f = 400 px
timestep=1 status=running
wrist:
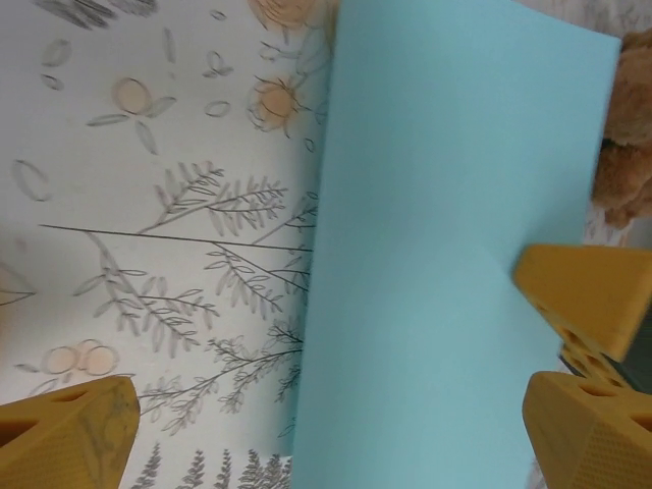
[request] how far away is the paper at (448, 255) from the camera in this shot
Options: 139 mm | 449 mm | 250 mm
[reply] 139 mm
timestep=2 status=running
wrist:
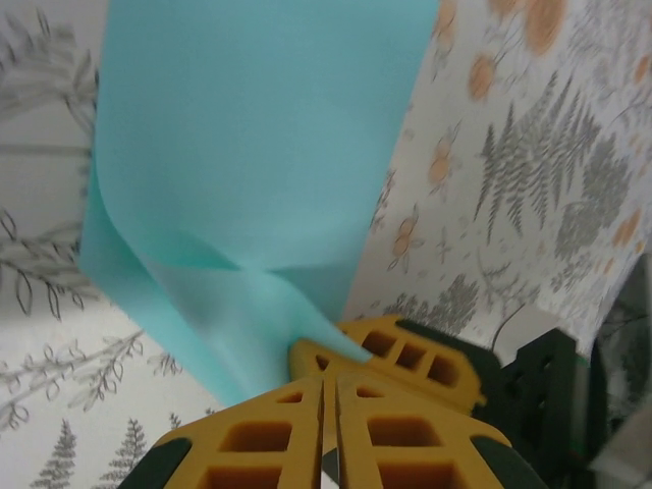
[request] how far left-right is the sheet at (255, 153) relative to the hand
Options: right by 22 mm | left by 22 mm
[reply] left by 22 mm
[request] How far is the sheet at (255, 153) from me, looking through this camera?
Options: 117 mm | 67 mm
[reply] 117 mm
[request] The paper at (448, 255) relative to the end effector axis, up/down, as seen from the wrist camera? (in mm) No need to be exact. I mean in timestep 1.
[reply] Up by 9 mm.
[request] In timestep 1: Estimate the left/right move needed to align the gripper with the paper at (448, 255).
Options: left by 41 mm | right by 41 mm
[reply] right by 41 mm
